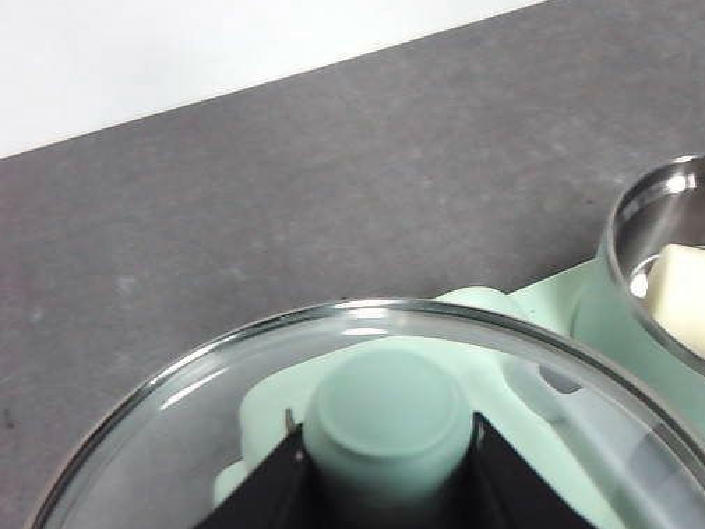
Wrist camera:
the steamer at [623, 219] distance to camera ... 32.1 centimetres
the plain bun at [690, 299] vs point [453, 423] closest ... point [453, 423]
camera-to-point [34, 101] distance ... 56.8 centimetres
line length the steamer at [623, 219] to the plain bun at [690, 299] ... 5.3 centimetres
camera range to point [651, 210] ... 32.9 centimetres
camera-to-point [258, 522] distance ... 8.4 centimetres
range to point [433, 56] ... 67.1 centimetres
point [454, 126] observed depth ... 59.5 centimetres
